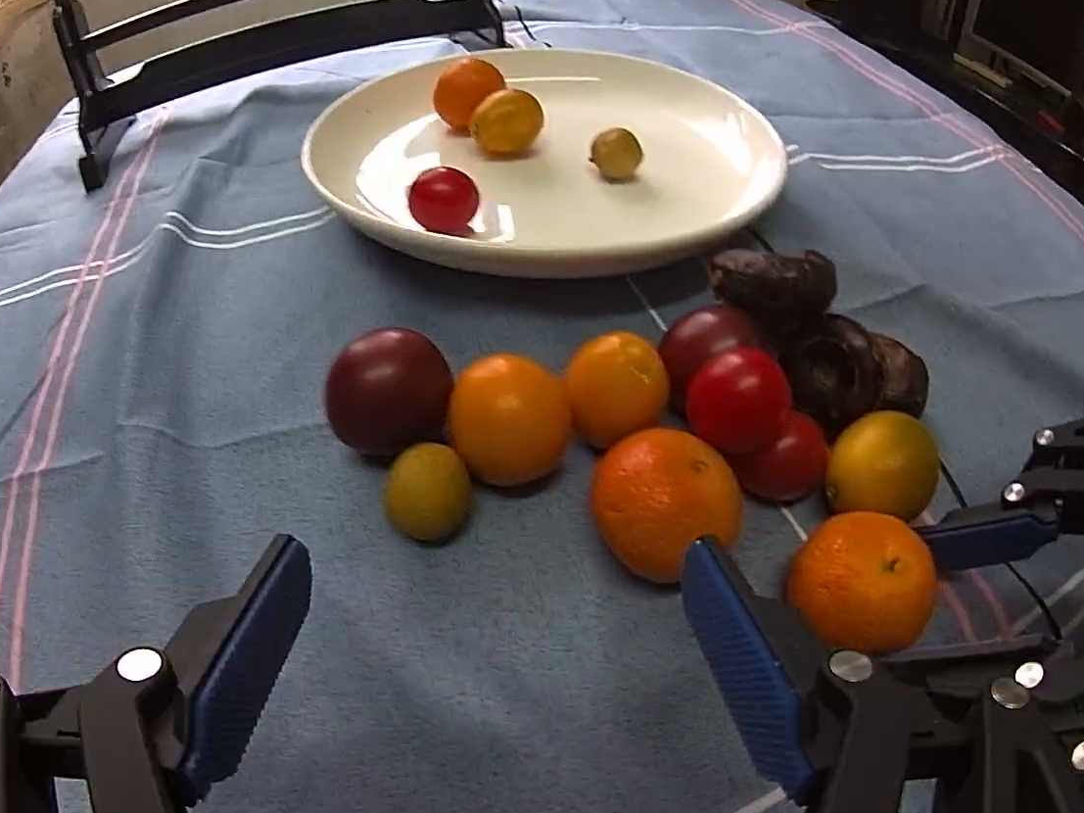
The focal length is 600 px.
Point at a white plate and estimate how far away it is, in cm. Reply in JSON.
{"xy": [549, 216], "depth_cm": 27.5}
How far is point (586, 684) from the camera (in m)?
0.143
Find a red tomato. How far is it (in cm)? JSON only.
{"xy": [739, 394], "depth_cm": 15.5}
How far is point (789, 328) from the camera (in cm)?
18.7
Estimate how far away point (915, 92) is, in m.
0.417
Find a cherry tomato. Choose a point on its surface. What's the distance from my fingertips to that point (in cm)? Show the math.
Where the fingertips would meet: at (493, 547), depth: about 13.1 cm
Cherry tomato: at (441, 199), depth: about 24.7 cm
Ahead = object depth - fingertip depth = 24.7 - 13.1 = 11.6 cm
Right of the fingertips: about -2.2 cm
Down from the fingertips: about -11.6 cm
Distance = sqrt(ahead^2 + right^2 + down^2) = sqrt(11.6^2 + (-2.2)^2 + (-11.6)^2) = 16.6 cm
